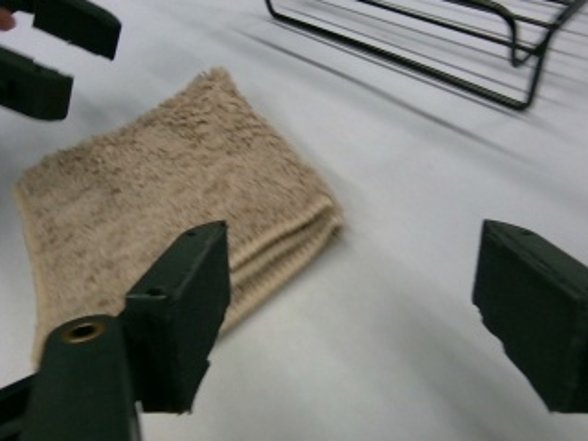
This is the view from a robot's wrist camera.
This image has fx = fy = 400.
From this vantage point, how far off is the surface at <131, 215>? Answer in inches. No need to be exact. 7 in.
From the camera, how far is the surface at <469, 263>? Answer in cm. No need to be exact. 15 cm.
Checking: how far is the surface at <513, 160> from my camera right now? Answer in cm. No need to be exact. 17 cm.
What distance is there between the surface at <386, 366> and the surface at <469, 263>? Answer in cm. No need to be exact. 5 cm.
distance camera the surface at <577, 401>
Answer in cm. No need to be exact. 7 cm.
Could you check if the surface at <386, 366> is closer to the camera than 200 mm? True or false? True.
